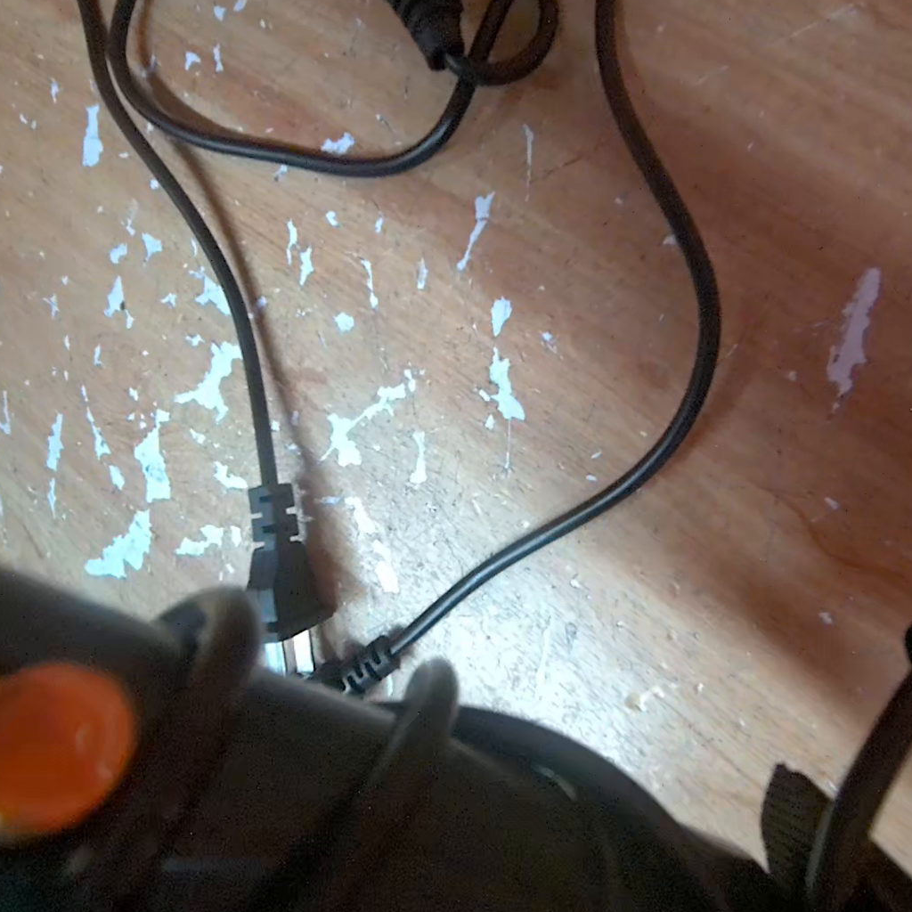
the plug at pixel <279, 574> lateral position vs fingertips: Left: 7.1 centimetres
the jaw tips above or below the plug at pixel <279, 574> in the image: Below
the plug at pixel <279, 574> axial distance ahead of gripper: 8.3 centimetres
